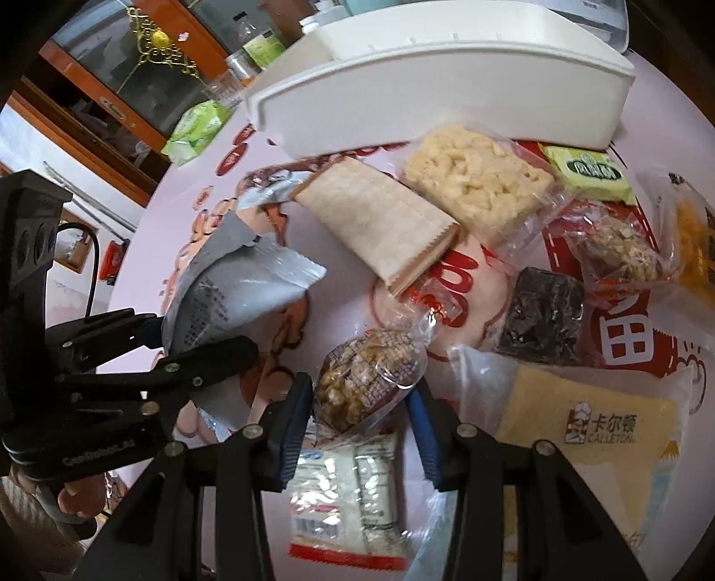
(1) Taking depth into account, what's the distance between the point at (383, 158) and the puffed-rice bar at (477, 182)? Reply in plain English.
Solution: They're about 9.4 centimetres apart.
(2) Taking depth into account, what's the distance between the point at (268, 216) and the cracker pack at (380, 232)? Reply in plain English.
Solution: They're about 11.8 centimetres apart.
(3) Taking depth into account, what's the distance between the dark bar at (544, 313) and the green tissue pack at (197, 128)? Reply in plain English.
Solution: They're about 58.4 centimetres apart.
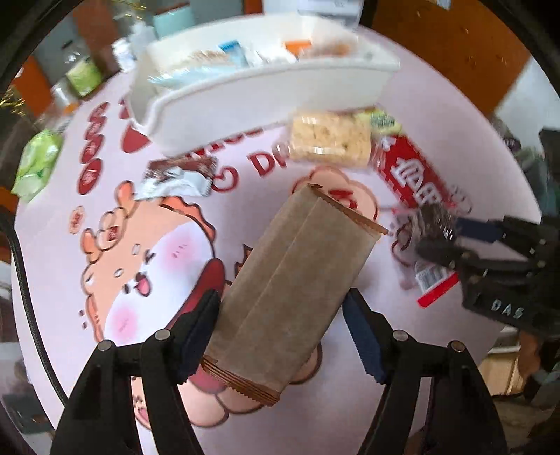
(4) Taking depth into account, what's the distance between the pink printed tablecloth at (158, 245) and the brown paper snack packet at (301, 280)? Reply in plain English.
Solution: They're about 14.8 centimetres apart.
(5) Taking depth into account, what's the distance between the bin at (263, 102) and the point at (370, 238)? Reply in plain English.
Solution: They're about 17.0 centimetres apart.
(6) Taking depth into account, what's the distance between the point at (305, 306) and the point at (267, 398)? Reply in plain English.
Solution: They're about 4.8 centimetres apart.
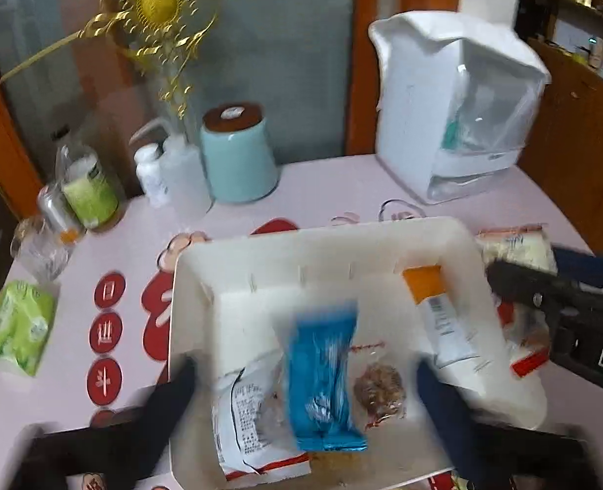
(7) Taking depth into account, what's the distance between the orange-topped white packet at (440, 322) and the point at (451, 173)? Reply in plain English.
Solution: They're about 21.6 centimetres apart.
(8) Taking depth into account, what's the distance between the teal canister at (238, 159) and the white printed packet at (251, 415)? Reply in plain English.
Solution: They're about 31.9 centimetres apart.
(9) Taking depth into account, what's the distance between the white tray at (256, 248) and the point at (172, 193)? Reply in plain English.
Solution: They're about 19.2 centimetres apart.
